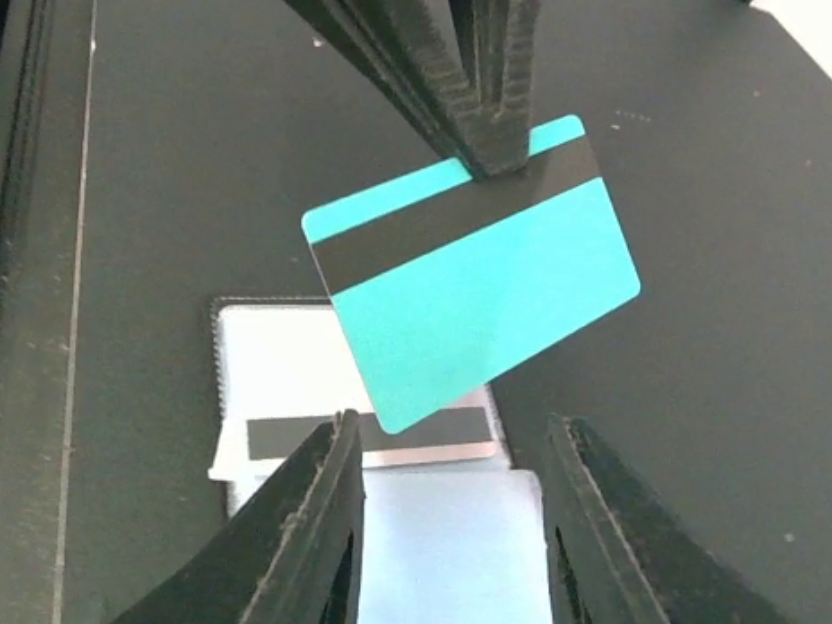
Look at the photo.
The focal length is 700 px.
Question: How far should the jaws open to grab the teal credit card located at (454,275)?
(A) 0.031m
(B) 0.010m
(C) 0.053m
(D) 0.018m
Answer: (C)

Question: How far from the camera would you say the teal credit card located at (454,275) is?
(A) 0.111m
(B) 0.169m
Answer: (B)

